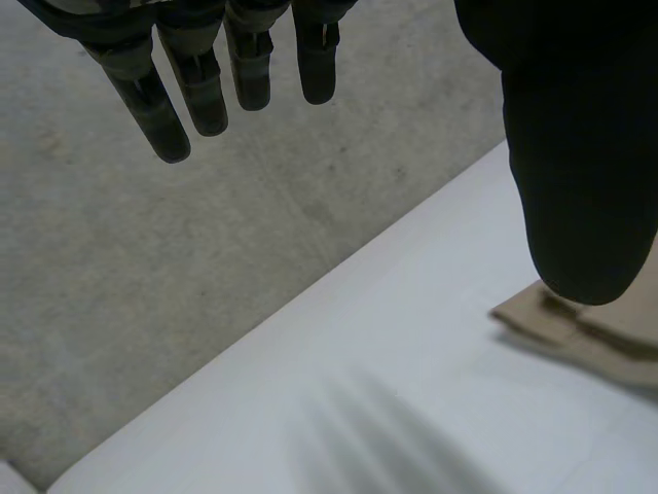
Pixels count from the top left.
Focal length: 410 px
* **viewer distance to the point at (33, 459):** 60.3 cm.
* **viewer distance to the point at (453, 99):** 80.2 cm.
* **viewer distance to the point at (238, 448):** 40.8 cm.
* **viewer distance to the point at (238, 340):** 69.1 cm.
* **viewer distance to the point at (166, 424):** 55.8 cm.
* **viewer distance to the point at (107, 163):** 60.6 cm.
